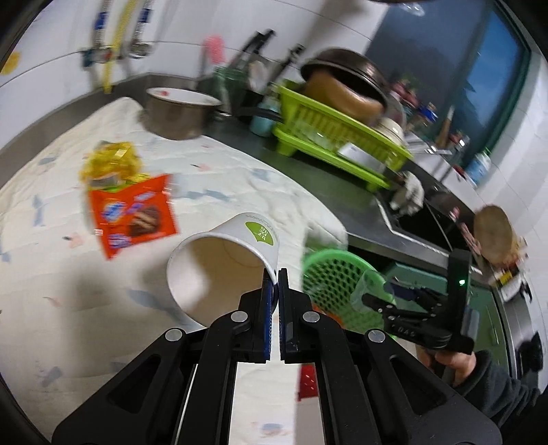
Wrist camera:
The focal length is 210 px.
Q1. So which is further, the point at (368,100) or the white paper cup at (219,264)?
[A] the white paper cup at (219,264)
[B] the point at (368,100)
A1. B

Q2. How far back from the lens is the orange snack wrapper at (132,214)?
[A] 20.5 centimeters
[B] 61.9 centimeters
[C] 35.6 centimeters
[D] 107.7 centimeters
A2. A

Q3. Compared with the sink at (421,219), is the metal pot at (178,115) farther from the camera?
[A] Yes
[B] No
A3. B

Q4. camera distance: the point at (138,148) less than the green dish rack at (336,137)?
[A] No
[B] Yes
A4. B

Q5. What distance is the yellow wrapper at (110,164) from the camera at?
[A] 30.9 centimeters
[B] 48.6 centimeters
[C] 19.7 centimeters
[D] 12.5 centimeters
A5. C

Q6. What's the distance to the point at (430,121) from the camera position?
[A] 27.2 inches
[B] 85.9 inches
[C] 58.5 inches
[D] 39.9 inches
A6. A

